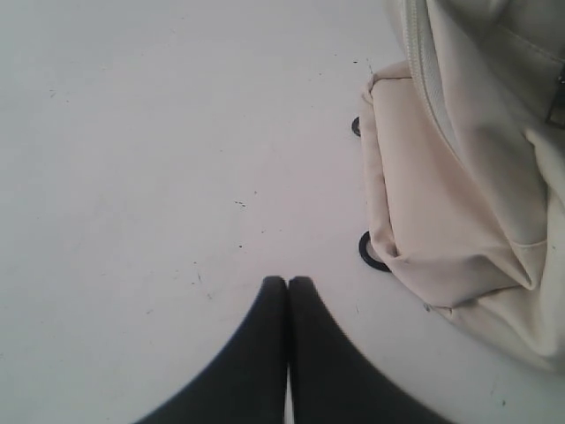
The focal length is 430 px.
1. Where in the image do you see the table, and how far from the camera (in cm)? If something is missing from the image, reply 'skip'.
(133, 176), 36 centimetres
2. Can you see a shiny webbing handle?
no
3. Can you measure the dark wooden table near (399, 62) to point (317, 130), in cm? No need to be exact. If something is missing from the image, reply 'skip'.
skip
